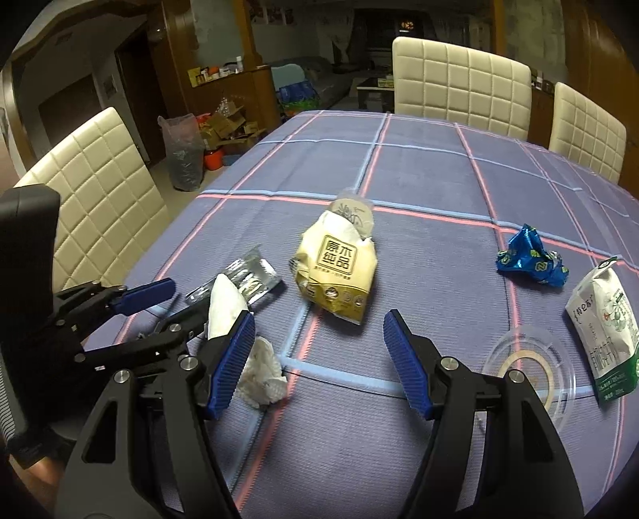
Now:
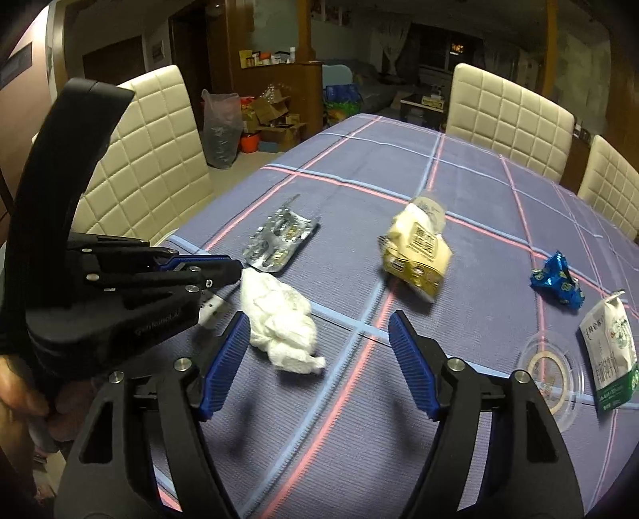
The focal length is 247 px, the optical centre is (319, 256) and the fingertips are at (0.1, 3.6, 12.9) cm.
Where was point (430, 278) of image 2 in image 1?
[348, 299]
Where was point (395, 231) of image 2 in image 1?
[302, 251]
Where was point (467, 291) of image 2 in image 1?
[416, 295]
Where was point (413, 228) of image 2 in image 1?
[324, 243]
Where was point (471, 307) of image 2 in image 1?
[423, 313]
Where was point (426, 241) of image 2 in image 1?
[341, 255]
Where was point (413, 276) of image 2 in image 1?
[327, 300]
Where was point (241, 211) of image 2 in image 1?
[175, 250]
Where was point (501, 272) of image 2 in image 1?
[459, 262]
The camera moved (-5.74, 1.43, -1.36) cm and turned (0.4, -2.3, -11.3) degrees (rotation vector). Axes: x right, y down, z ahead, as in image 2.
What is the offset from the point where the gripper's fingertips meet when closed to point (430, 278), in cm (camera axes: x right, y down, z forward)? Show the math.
In image 1: (348, 299)
Lens distortion: too large to triangulate
Depth ≈ 15.4 cm
Right of the camera ≈ 7.5 cm
Down from the camera ≈ 1.5 cm
Offset = (right, down, depth) - fingertips = (7.5, 1.5, 15.4) - (0.1, 3.6, 12.9) = (7.4, -2.1, 2.5) cm
Would closing now pinch that exact spot? no
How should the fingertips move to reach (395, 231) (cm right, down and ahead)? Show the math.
In image 1: (302, 251)
Lens distortion: small
Corrected for the turn = (302, 251) rotated by (-0.4, 2.3, 11.3) degrees = (313, 250)
Parallax in x = 313 - 395 = -82 px
Pixels from centre = 313 - 319 = -6 px
Depth = (focal length * move right - pixels from centre * move ahead) / parallax = (247 * (-5.74) - (-6) * (-1.36)) / (-82) = (-1417.78 - 8.16) / (-82) = -1425.94 / (-82) = 17.4 cm
Right of the camera ≈ 5.6 cm
Down from the camera ≈ -1.8 cm
Offset = (right, down, depth) - fingertips = (5.6, -1.8, 17.4) - (0.1, 3.6, 12.9) = (5.5, -5.4, 4.5) cm
Would closing now pinch that exact spot? no
